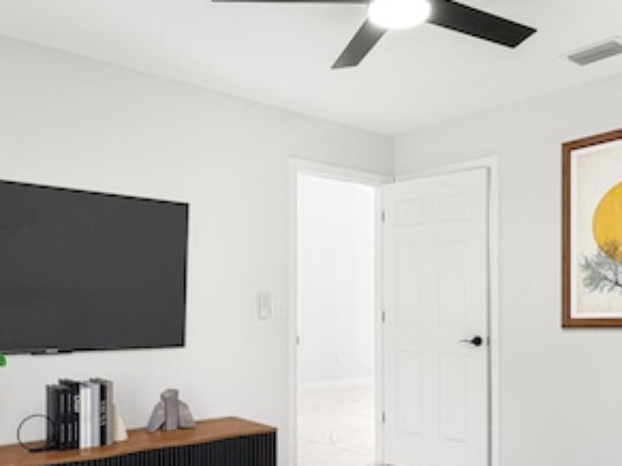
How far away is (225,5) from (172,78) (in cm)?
104

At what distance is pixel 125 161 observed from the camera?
3.73 meters

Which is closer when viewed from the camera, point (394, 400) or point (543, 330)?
point (543, 330)

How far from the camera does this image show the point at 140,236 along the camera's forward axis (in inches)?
146

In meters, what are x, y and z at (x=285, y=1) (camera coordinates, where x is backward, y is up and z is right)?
(-2.40, 0.80, -0.09)

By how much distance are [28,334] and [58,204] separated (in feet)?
2.24

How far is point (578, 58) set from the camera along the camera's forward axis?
361 centimetres

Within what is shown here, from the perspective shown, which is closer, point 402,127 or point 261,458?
point 261,458

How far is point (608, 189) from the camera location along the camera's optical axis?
3809mm

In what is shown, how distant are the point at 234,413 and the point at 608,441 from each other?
2.25 m

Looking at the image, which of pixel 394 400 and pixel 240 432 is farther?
pixel 394 400

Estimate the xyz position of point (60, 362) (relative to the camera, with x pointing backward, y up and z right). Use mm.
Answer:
(-3328, -679, -1296)

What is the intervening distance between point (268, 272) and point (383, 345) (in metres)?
1.22

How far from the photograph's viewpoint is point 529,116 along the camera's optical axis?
168 inches

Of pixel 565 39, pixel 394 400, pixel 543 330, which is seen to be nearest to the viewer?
pixel 565 39

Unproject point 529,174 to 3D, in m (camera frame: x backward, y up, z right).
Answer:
(-4.23, 0.36, 1.40)

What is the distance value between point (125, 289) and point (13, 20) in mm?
1406

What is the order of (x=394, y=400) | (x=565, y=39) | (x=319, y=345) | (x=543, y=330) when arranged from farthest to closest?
(x=319, y=345) → (x=394, y=400) → (x=543, y=330) → (x=565, y=39)

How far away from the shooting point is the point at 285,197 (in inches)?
175

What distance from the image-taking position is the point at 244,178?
14.0 ft

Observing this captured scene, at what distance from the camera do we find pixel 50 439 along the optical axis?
2983mm

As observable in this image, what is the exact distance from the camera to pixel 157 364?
12.2 feet

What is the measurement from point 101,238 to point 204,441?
4.02 ft
